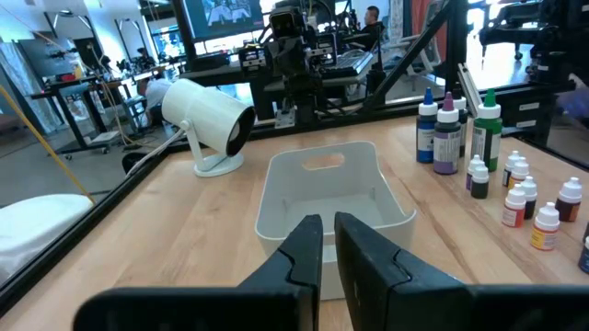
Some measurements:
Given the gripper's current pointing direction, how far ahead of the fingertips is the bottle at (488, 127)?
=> ~303 millimetres.
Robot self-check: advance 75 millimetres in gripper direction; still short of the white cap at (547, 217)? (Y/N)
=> Y.
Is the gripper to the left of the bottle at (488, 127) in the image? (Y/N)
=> Y.
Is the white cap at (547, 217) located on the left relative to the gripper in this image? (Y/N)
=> N.
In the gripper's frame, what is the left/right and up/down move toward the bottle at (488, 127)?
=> Right 250 millimetres / down 29 millimetres.
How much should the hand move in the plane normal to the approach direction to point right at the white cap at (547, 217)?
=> Right 225 millimetres / down 83 millimetres.
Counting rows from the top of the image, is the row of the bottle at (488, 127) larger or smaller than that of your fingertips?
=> Smaller.
